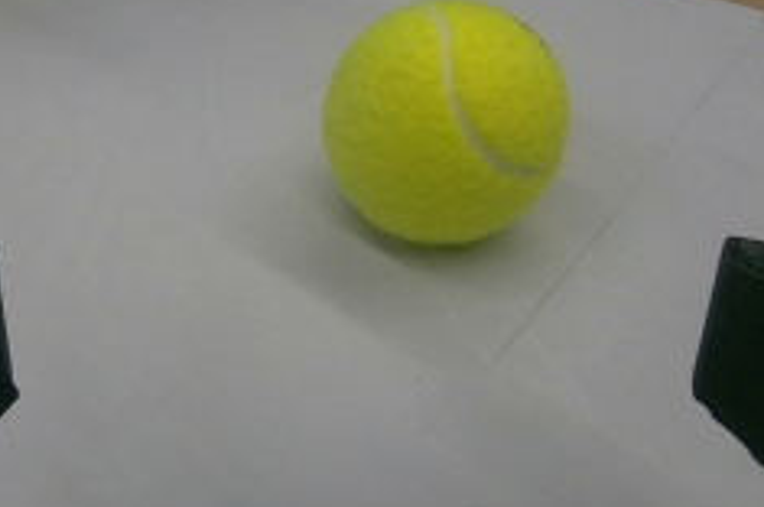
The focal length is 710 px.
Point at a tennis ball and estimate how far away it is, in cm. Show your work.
Location: (447, 99)
Edges: (323, 121), (567, 121)
Apparent size = 567 - 323 = 244 px
Real size ~ 6.2 cm
Depth = focal length * real size / apparent size = 710 * 6.2 / 244 = 18.0 cm
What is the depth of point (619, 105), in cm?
27.2
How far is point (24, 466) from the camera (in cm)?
15.0
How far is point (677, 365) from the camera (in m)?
0.175
